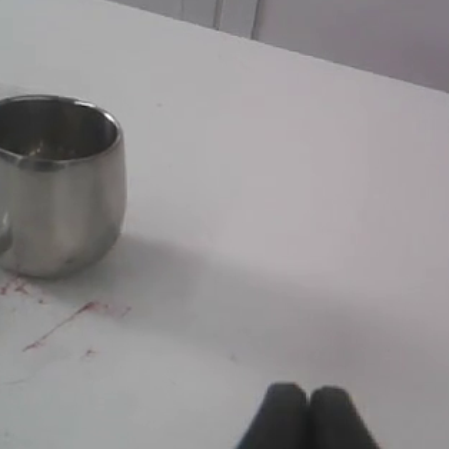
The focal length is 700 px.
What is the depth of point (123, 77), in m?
0.61
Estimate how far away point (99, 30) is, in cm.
69.0
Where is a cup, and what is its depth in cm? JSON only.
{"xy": [47, 186], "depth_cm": 34.5}
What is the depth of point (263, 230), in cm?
46.8
